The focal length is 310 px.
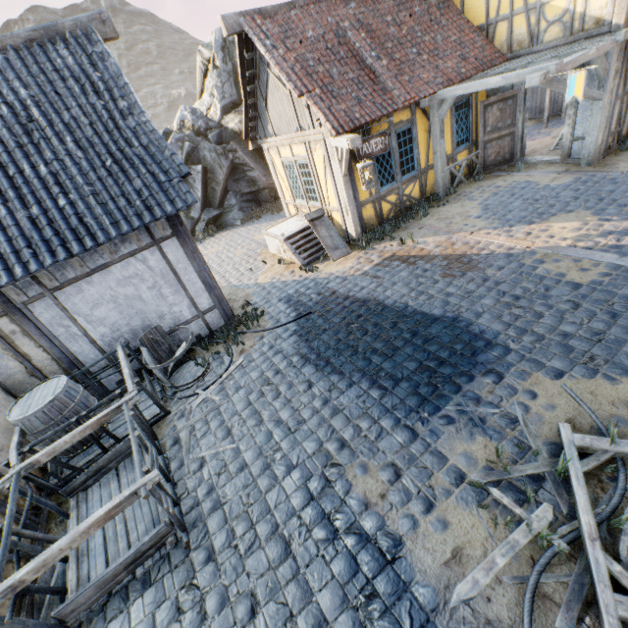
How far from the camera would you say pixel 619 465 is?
123 inches

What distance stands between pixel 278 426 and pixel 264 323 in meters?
2.95

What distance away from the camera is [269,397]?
534 centimetres

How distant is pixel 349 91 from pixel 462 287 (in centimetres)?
558

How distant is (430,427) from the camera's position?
409cm

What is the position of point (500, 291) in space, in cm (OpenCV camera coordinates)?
(343, -41, 576)

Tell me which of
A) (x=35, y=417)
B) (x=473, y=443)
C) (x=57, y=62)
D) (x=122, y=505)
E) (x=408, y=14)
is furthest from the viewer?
(x=408, y=14)

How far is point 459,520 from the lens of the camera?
3.20 metres

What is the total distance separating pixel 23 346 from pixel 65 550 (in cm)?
409

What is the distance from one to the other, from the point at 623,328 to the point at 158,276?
308 inches

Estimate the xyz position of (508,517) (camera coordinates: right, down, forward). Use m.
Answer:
(1.87, 1.96, 3.02)

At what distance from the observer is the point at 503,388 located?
4.22m

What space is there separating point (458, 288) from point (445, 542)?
4418 millimetres

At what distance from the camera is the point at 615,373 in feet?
12.9

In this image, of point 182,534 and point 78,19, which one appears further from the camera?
point 78,19

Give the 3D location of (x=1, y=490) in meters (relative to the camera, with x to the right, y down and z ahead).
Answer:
(-4.07, 2.29, 4.09)

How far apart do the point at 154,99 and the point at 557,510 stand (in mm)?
81602

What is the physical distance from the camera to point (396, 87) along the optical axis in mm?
7941

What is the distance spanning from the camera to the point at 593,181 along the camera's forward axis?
319 inches

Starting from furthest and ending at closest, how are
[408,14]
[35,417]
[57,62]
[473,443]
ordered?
[408,14] > [57,62] > [35,417] > [473,443]

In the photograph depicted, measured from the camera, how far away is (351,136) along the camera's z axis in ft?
21.4

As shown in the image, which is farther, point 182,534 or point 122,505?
point 182,534

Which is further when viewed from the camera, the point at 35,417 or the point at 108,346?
the point at 108,346
